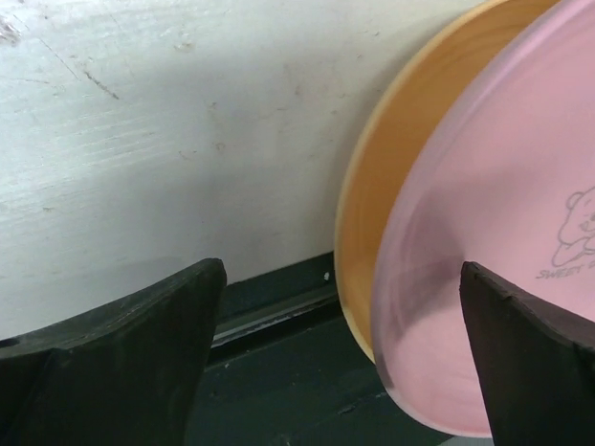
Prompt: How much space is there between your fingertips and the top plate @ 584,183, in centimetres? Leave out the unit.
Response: 9.3

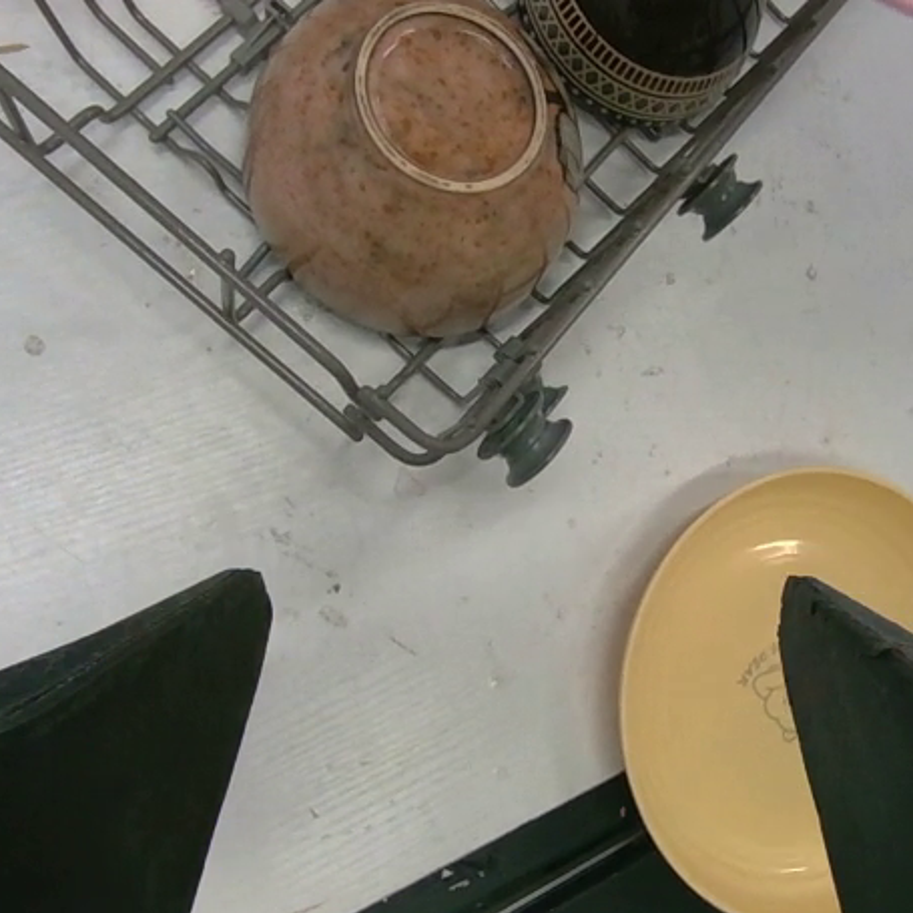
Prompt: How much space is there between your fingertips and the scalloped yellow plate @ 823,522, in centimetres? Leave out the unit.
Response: 28.3

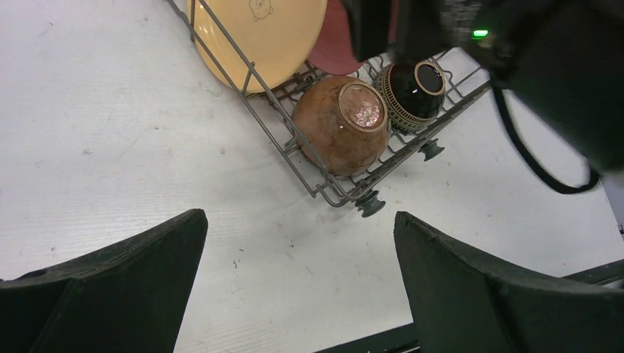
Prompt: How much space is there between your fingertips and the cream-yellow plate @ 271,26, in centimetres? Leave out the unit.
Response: 27.2

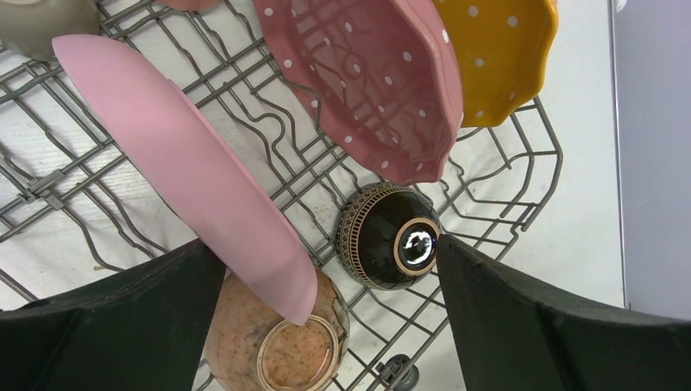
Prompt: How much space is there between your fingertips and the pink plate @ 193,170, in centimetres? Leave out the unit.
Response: 6.1

